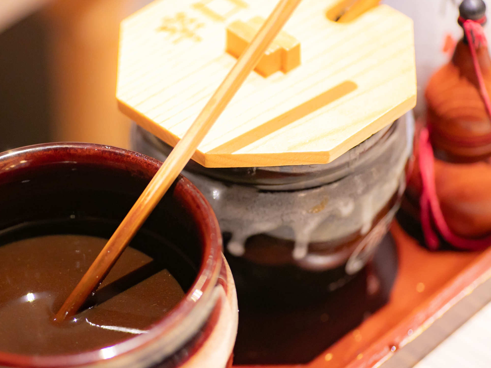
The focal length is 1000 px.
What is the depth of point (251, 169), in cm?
39.3
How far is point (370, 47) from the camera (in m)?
0.435
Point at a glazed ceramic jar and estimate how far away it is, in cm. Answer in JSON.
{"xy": [302, 214], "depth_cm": 40.2}
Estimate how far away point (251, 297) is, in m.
0.441
